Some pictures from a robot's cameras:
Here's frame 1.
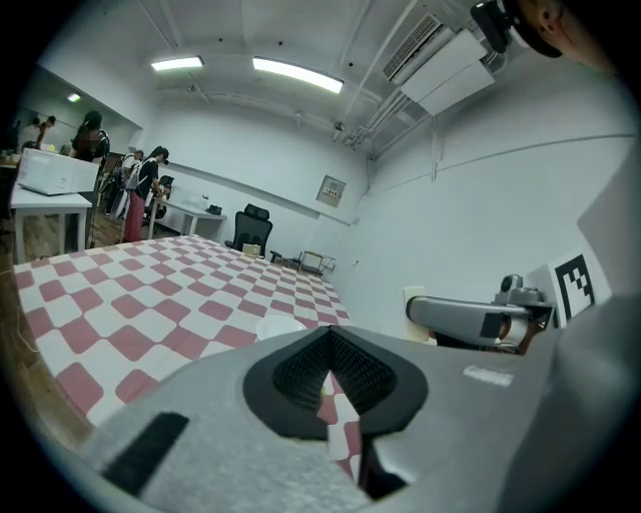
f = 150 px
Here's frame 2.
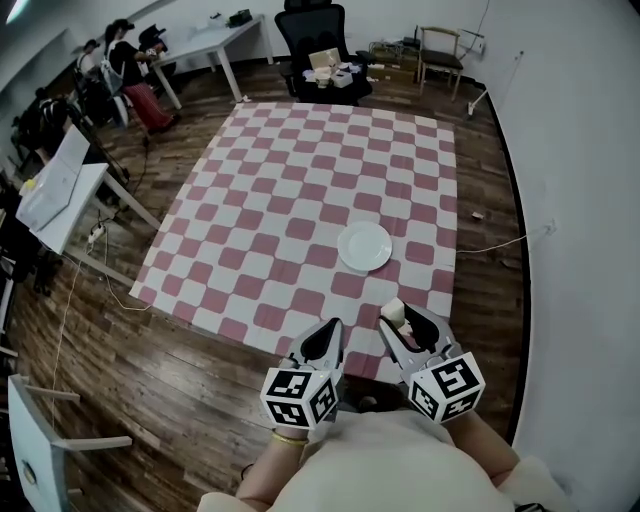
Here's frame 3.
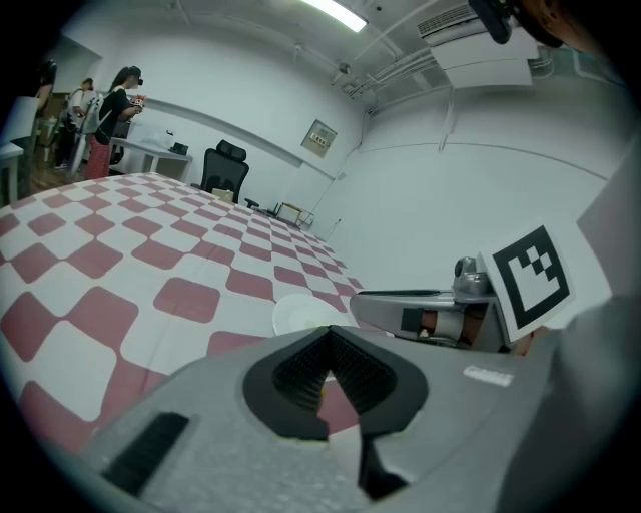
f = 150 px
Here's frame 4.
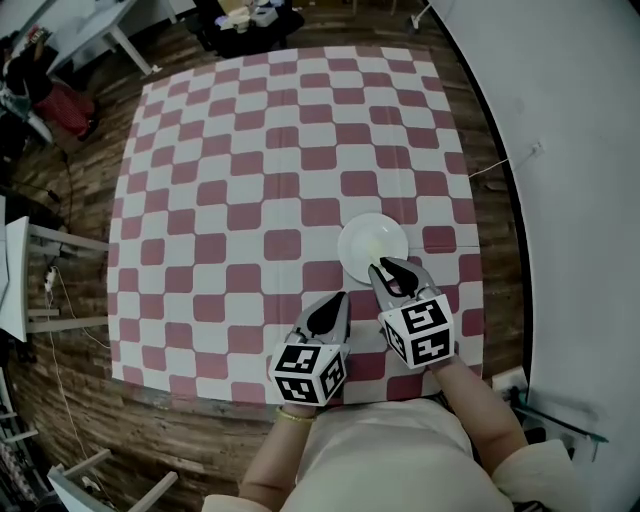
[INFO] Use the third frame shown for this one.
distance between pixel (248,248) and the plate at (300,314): 22 centimetres
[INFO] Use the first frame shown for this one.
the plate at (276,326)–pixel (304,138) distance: 334 centimetres
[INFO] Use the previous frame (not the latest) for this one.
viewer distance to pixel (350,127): 228 centimetres
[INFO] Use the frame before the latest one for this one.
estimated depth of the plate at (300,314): 25 centimetres
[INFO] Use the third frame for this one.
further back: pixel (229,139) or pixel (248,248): Pixel (229,139)
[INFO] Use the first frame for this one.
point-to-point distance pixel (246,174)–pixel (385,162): 265 centimetres
